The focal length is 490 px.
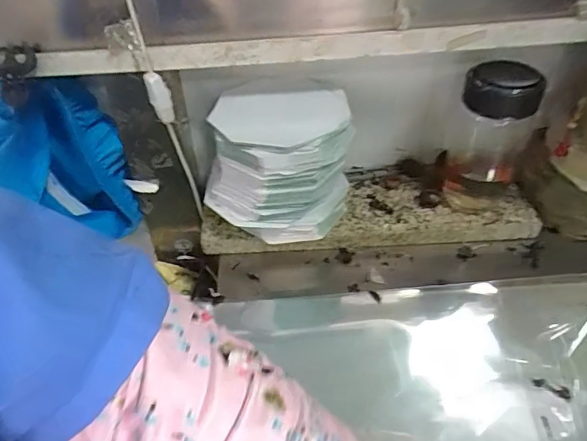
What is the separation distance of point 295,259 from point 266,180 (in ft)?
0.463

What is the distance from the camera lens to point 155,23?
1.950ft

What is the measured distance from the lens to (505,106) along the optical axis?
61.1 cm

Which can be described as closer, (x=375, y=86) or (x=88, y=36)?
(x=88, y=36)

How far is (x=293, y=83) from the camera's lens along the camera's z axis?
2.163 feet

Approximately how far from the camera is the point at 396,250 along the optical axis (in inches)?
25.67

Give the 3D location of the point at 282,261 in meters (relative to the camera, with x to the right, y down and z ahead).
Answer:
(-0.015, 0.054, 0.644)

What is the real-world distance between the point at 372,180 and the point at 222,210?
242 millimetres

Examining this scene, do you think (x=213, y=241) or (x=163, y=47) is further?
(x=213, y=241)

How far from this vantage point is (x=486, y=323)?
1.881ft

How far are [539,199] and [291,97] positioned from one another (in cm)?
37.6

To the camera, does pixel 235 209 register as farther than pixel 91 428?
Yes

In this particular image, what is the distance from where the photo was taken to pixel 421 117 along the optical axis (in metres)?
0.673

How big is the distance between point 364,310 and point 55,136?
46.2 centimetres

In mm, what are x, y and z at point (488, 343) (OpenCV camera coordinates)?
(220, 140, 570)

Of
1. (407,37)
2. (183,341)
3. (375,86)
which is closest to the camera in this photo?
(183,341)

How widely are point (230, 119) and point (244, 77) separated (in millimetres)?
101

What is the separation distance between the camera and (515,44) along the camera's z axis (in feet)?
2.104

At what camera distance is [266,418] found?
21.5 cm

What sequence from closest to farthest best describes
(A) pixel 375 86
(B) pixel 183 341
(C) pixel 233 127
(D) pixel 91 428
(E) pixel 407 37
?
(D) pixel 91 428 < (B) pixel 183 341 < (C) pixel 233 127 < (E) pixel 407 37 < (A) pixel 375 86

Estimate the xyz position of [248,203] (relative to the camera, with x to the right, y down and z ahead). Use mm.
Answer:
(-53, -20, 574)

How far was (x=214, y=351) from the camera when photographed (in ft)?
0.741
